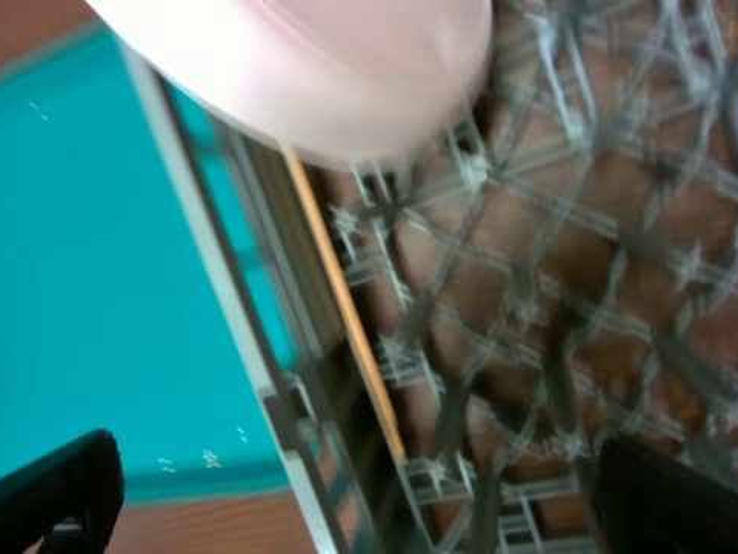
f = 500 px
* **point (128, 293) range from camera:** 340 mm
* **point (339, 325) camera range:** 272 mm
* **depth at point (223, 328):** 325 mm
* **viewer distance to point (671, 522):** 75 mm
